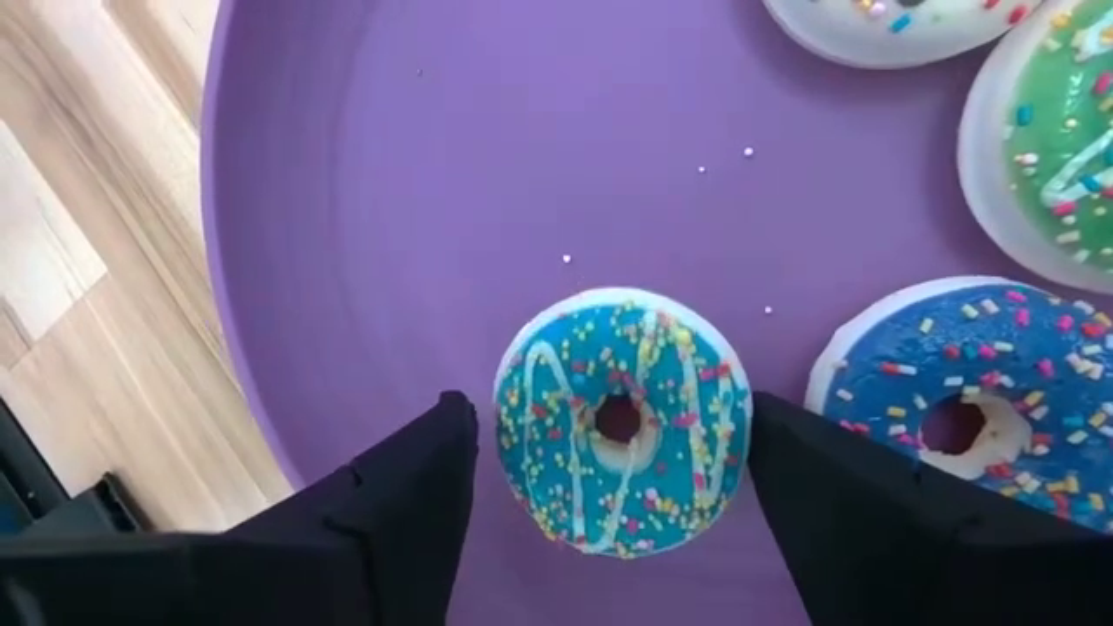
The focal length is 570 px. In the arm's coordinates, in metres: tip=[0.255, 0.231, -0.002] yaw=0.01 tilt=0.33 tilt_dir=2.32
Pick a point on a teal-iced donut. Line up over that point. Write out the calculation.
Teal-iced donut: at (619, 423)
Going straight down, the gripper lands at: (618, 413)
Error right in the picture: about 0.001 m
Error up in the picture: about 0.000 m
Picture right, in the arm's axes = (cos(yaw), sin(yaw)) = (cos(0.01), sin(0.01)) = (1.000, 0.010)
Picture up, in the arm's axes = (-sin(yaw), cos(yaw)) = (-0.010, 1.000)
Move = error right * picture right + error up * picture up = 0.001 * (1.000, 0.010) + 0.000 * (-0.010, 1.000) = (0.001, 0.000) m
Goal = tip + move = (0.255, 0.231) + (0.001, 0.000) = (0.256, 0.231) m
Length of the move = sqrt(0.001^2 + 0.000^2) = 0.001 m
Already lined up (within 0.02 m)? 0.001 < 0.02, so yes
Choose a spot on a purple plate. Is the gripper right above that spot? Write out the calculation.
Purple plate: at (400, 192)
Going straight down, the gripper lands at: (618, 413)
Error right in the picture: about -0.043 m
Error up in the picture: about 0.042 m
Picture right, in the arm's axes = (cos(yaw), sin(yaw)) = (cos(0.01), sin(0.01)) = (1.000, 0.010)
Picture up, in the arm's axes = (-sin(yaw), cos(yaw)) = (-0.010, 1.000)
Move = error right * picture right + error up * picture up = -0.043 * (1.000, 0.010) + 0.042 * (-0.010, 1.000) = (-0.043, 0.042) m
Goal = tip + move = (0.255, 0.231) + (-0.043, 0.042) = (0.212, 0.273) m
Length of the move = sqrt((-0.043)^2 + 0.042^2) = 0.060 m
Lined up (within 0.02 m)? 0.060 >= 0.02, so no
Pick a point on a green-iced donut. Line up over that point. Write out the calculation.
Green-iced donut: at (1053, 160)
Going straight down, the gripper lands at: (618, 413)
Error right in the picture: about 0.064 m
Error up in the picture: about 0.044 m
Picture right, in the arm's axes = (cos(yaw), sin(yaw)) = (cos(0.01), sin(0.01)) = (1.000, 0.010)
Picture up, in the arm's axes = (-sin(yaw), cos(yaw)) = (-0.010, 1.000)
Move = error right * picture right + error up * picture up = 0.064 * (1.000, 0.010) + 0.044 * (-0.010, 1.000) = (0.064, 0.045) m
Goal = tip + move = (0.255, 0.231) + (0.064, 0.045) = (0.319, 0.276) m
Length of the move = sqrt(0.064^2 + 0.045^2) = 0.078 m
Already lined up (within 0.02 m)? 0.078 >= 0.02, so no
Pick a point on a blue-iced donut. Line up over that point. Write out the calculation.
Blue-iced donut: at (953, 418)
Going straight down, the gripper lands at: (618, 413)
Error right in the picture: about 0.057 m
Error up in the picture: about 0.004 m
Picture right, in the arm's axes = (cos(yaw), sin(yaw)) = (cos(0.01), sin(0.01)) = (1.000, 0.010)
Picture up, in the arm's axes = (-sin(yaw), cos(yaw)) = (-0.010, 1.000)
Move = error right * picture right + error up * picture up = 0.057 * (1.000, 0.010) + 0.004 * (-0.010, 1.000) = (0.057, 0.005) m
Goal = tip + move = (0.255, 0.231) + (0.057, 0.005) = (0.312, 0.236) m
Length of the move = sqrt(0.057^2 + 0.005^2) = 0.057 m
Already lined up (within 0.02 m)? 0.057 >= 0.02, so no
